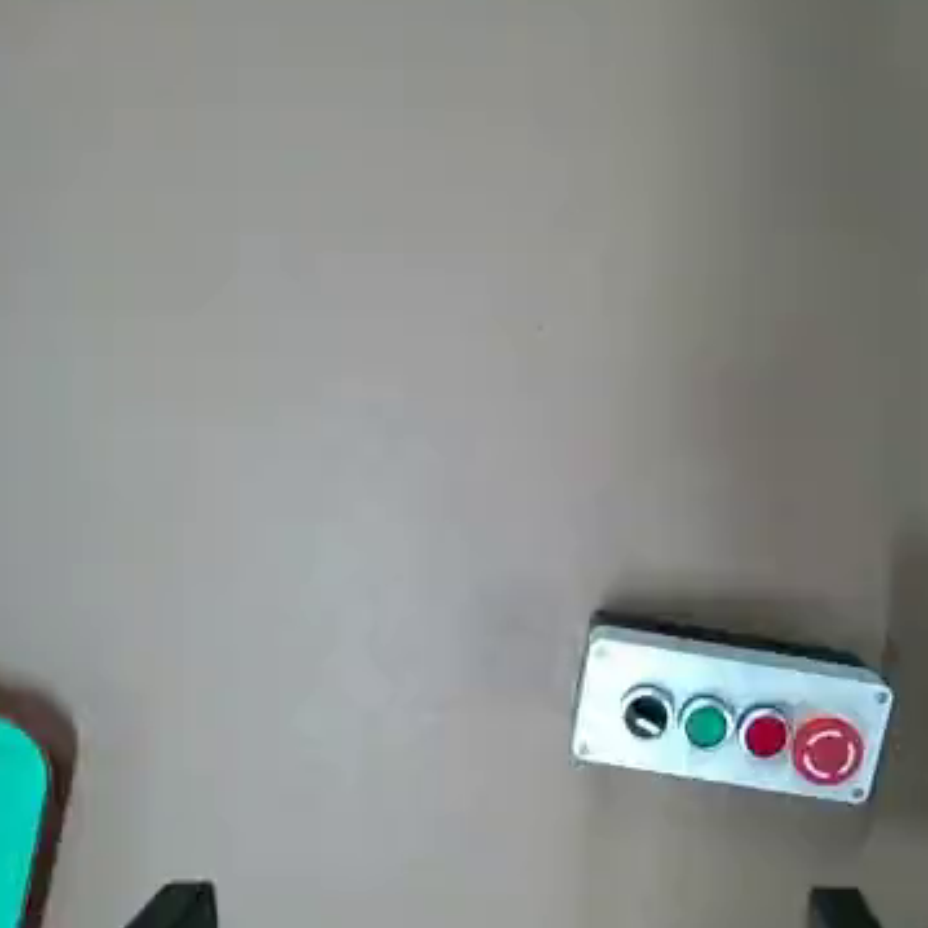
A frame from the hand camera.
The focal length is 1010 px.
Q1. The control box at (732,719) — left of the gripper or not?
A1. no

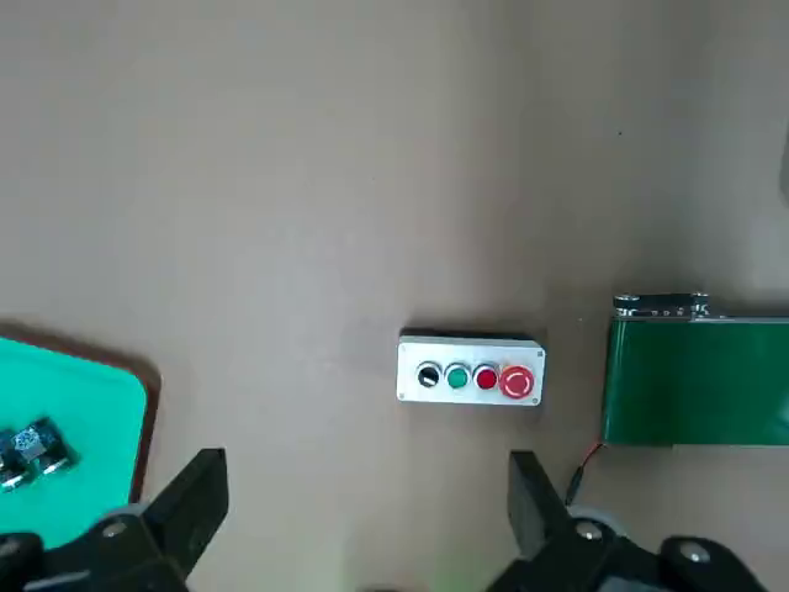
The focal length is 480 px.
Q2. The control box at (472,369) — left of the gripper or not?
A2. no

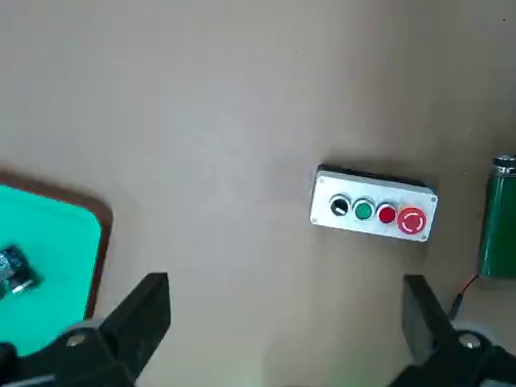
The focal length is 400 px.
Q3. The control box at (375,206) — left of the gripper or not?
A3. no

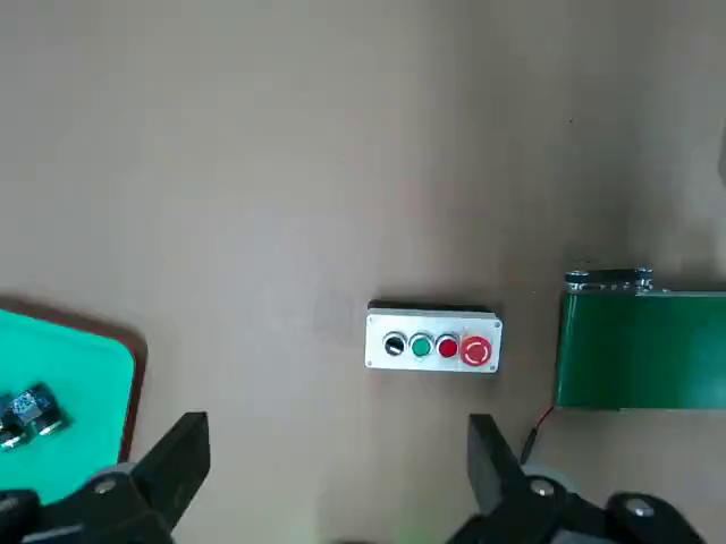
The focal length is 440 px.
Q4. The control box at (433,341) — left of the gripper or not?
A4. no

